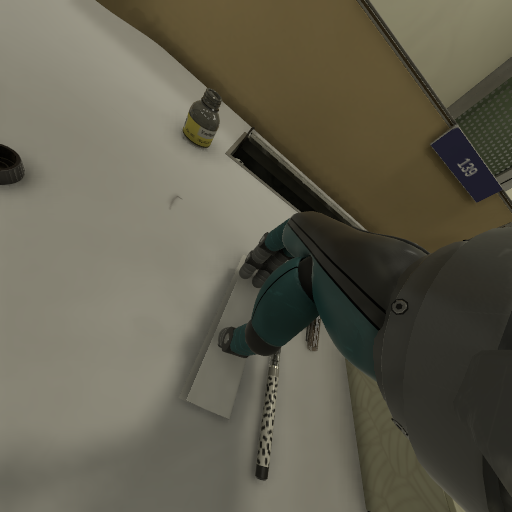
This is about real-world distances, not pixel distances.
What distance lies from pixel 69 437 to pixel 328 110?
0.551 metres

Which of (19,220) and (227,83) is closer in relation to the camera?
(19,220)

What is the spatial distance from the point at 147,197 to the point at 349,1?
16.83 inches

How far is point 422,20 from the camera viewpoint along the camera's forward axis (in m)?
1.062

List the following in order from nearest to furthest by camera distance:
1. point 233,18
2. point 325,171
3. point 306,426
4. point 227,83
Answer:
point 306,426, point 233,18, point 227,83, point 325,171

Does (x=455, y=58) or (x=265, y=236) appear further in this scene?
(x=455, y=58)

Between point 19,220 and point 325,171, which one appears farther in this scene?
point 325,171

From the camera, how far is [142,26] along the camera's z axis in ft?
1.261

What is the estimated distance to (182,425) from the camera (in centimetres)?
13.8

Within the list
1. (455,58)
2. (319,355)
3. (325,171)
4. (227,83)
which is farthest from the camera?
(455,58)

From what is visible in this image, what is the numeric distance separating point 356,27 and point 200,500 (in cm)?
59.0

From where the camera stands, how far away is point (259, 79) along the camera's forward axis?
15.72 inches

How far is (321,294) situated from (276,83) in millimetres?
479

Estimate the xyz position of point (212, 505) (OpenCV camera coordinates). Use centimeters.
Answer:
(-2.7, 15.8, 12.8)

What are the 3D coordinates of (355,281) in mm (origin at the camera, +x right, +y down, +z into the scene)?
(31, 8, 63)

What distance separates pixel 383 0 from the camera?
104.7 cm

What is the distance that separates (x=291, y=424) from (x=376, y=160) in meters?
0.511

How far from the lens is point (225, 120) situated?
1.258ft

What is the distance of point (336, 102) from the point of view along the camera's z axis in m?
0.397

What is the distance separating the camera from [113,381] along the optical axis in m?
0.129

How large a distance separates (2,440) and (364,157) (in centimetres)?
59.5

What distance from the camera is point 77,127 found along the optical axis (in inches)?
7.85

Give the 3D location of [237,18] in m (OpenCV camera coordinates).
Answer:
(-0.032, -0.409, 0.348)
